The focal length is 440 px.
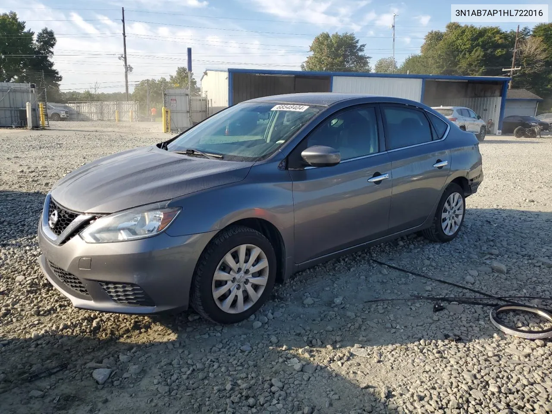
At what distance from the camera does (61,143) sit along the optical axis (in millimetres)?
16609

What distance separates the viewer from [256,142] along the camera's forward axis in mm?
3865

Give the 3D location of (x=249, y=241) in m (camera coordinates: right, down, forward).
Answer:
(-0.20, 0.25, 3.24)

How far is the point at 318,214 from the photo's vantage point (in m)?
3.68

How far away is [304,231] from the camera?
3.62 metres

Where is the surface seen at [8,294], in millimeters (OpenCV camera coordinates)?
(-2280, 749, 3730)

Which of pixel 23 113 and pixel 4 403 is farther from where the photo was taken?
pixel 23 113

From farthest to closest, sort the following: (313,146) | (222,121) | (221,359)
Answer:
(222,121), (313,146), (221,359)

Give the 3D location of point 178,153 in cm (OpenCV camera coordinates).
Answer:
(-89, -49, 399)

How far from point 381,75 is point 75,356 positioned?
87.4 ft

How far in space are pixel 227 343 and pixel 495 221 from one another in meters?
4.80

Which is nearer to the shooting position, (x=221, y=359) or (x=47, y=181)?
(x=221, y=359)

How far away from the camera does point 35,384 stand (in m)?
2.62

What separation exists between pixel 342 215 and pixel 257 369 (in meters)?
1.59

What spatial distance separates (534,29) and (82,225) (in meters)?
76.8

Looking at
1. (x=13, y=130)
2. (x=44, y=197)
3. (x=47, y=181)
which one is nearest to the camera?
(x=44, y=197)

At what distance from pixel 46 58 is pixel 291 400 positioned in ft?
213

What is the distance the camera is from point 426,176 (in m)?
4.68

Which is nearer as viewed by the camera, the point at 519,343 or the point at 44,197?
the point at 519,343

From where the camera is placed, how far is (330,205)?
3.76 meters

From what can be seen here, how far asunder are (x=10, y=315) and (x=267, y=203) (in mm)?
2183

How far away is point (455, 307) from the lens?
12.2 ft

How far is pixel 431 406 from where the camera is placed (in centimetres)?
251
